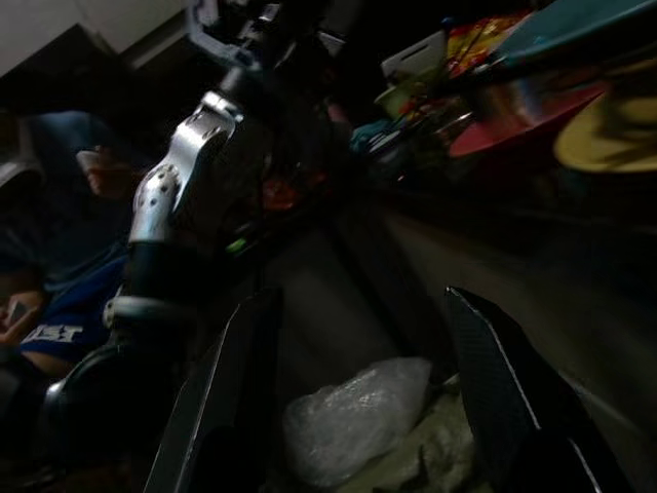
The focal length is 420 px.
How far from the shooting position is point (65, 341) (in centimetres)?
88.8

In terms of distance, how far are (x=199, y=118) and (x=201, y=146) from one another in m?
0.025

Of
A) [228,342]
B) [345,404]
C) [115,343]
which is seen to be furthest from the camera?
[345,404]

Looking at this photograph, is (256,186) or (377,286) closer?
(256,186)

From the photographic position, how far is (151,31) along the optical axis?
106.1 cm

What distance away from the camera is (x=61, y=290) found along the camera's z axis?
99.0cm

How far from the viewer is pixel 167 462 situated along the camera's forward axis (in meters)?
0.062

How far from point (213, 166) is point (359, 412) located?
0.708 meters

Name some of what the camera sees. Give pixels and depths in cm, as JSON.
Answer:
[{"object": "plastic bag", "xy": [354, 417], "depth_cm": 84.5}, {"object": "person", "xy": [52, 258], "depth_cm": 98.5}]

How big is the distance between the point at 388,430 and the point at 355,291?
29.3cm

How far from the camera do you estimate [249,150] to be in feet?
0.977

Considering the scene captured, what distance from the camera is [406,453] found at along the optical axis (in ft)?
2.463

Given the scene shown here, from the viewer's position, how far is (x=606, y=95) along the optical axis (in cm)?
20.0

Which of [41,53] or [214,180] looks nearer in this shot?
[214,180]

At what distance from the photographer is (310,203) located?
2.902ft

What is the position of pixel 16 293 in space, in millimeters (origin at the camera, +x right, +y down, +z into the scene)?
(-730, 143, 974)

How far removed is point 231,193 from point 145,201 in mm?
58

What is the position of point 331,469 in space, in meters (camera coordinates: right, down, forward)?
(0.007, 0.477, 0.829)
